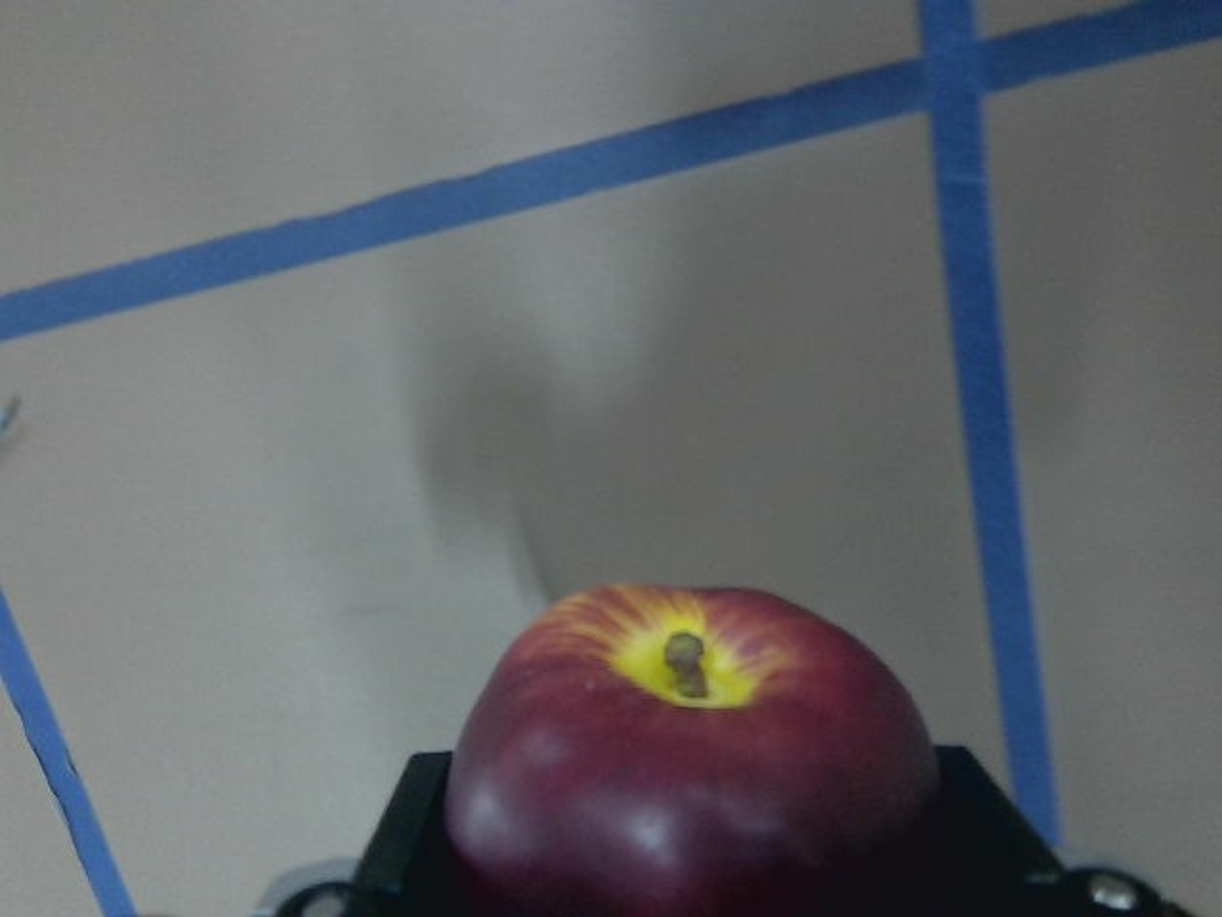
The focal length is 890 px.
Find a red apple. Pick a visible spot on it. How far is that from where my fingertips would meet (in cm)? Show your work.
Where the fingertips would meet: pixel (684, 779), depth ≈ 16.0 cm
Red apple: pixel (684, 753), depth ≈ 11.2 cm
Forward = object depth − fingertip depth = 11.2 − 16.0 = -4.8 cm
Right of the fingertips ≈ -0.4 cm
Down from the fingertips ≈ -2.0 cm
Total distance = √(forward² + right² + down²) = √((-4.8)² + (-0.4)² + (-2.0)²) = 5.2 cm
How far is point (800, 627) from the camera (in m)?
0.135
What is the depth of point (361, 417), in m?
0.198
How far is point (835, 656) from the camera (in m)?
0.130
